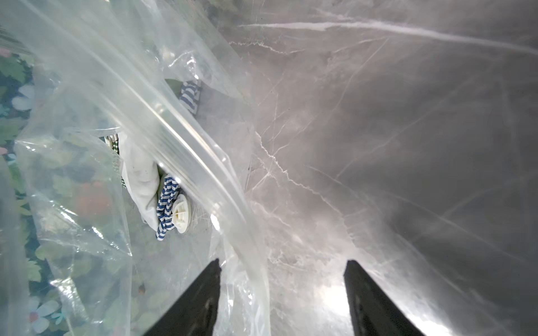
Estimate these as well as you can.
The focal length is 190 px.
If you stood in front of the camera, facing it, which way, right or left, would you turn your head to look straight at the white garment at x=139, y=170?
right
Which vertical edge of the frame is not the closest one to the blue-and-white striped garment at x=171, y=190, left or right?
right
